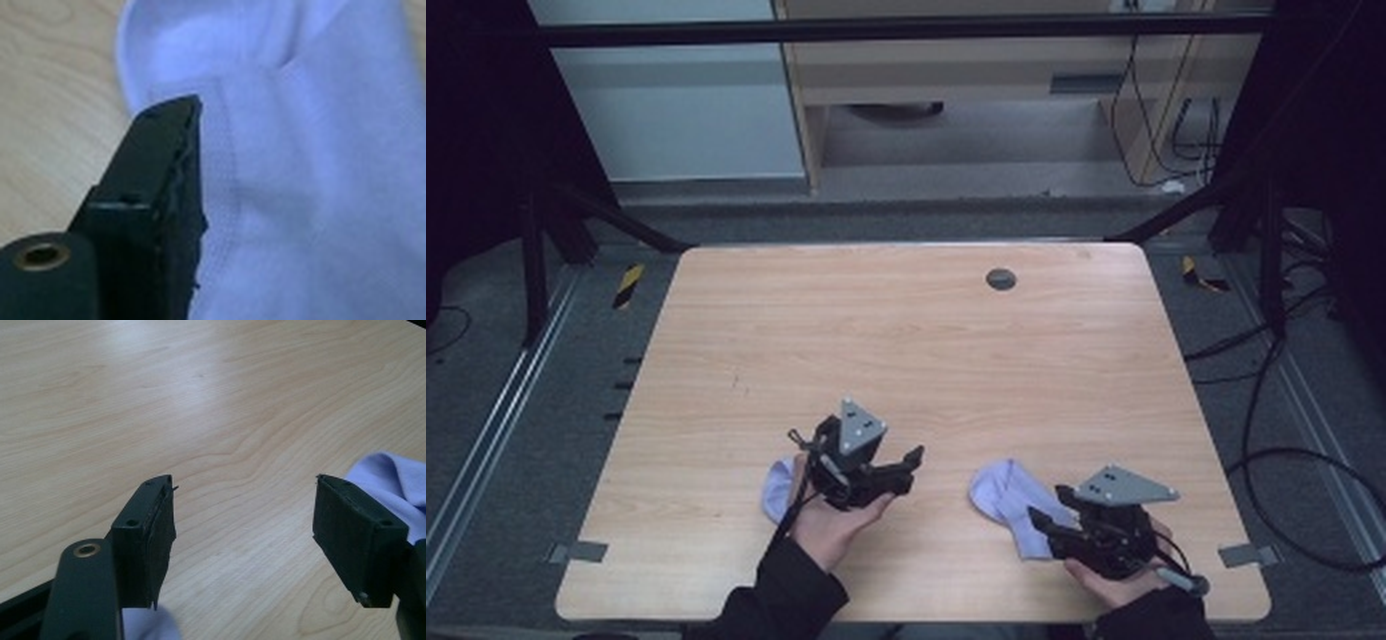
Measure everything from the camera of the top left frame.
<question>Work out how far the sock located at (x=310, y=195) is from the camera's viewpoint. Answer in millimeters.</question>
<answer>about 155mm</answer>
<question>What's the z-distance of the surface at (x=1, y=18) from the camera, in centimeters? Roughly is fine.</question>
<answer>about 20cm</answer>
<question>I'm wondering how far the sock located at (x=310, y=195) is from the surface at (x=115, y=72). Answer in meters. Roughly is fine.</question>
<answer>about 0.07m</answer>
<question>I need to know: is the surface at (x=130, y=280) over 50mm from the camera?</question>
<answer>yes</answer>
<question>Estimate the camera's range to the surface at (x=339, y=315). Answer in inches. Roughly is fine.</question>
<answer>about 6in</answer>
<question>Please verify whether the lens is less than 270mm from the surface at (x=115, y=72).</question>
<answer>yes</answer>
